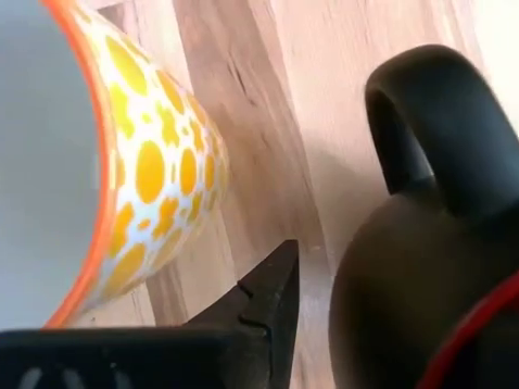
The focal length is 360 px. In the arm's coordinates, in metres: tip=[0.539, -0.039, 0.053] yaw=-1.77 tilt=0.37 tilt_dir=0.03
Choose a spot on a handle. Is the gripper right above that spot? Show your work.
Handle: at (442, 118)
Going straight down, the gripper lands at: (340, 235)
Offset right in the image ≈ 0.019 m
Offset up in the image ≈ 0.033 m
Image right, in the arm's axes = (cos(yaw), sin(yaw)) = (cos(-1.77), sin(-1.77)) = (-0.198, -0.980)
Image up, in the arm's axes = (-sin(yaw), cos(yaw)) = (0.980, -0.198)
Move = offset right × image right + offset up × image up = 0.019 × (-0.198, -0.980) + 0.033 × (0.980, -0.198) = (0.029, -0.025) m
Goal = tip + move = (0.539, -0.039) + (0.029, -0.025) = (0.568, -0.064) m
Length of the move = √(0.029² + (-0.025)²) = 0.038 m
Lined up (within 0.02 m)? 0.038 ≥ 0.02, so no
